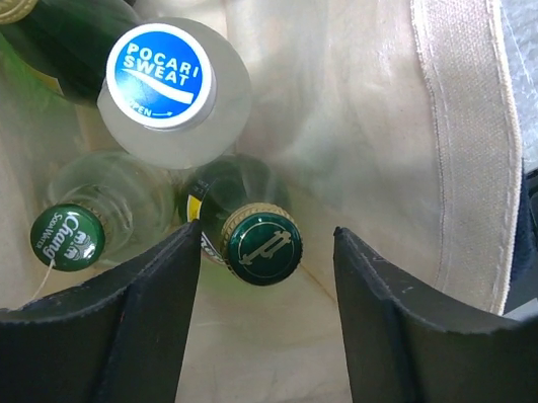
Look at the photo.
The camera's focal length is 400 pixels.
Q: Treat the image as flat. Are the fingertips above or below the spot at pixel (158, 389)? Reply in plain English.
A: The fingertips appear above the spot at pixel (158, 389) in the image.
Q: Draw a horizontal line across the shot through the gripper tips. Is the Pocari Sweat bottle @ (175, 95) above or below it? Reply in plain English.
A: In the shot, the Pocari Sweat bottle @ (175, 95) is above the gripper tips.
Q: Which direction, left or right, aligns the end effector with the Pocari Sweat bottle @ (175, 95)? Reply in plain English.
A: I'm going with left.
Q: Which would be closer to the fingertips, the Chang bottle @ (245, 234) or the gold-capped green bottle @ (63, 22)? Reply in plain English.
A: That would be the Chang bottle.
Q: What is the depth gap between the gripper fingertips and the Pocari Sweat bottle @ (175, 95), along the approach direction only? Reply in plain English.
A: 1.1 cm or so.
